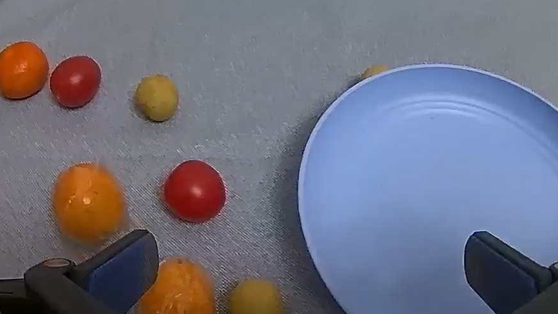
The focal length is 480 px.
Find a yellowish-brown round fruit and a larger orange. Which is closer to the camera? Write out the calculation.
Yellowish-brown round fruit: pixel (155, 99), depth ≈ 26.5 cm
Larger orange: pixel (176, 308), depth ≈ 18.4 cm
Depths: 18.4 < 26.5
Closer: larger orange
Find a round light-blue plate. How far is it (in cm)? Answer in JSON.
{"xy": [424, 156], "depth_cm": 27.7}
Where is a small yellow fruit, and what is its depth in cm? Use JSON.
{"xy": [254, 302], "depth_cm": 20.1}
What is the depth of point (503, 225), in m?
0.257
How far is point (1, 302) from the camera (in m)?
0.079
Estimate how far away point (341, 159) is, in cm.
26.1
